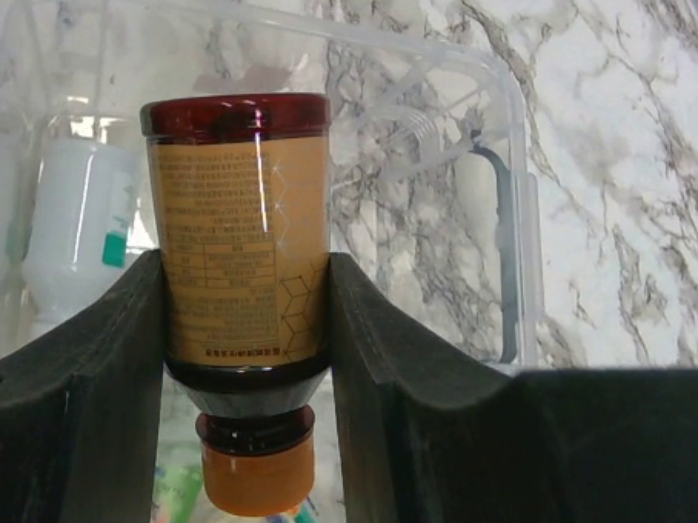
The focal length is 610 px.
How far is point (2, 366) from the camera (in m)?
0.081
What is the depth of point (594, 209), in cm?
41.5
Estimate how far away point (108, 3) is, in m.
0.224
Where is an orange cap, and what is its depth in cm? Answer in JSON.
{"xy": [245, 483], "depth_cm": 13.6}
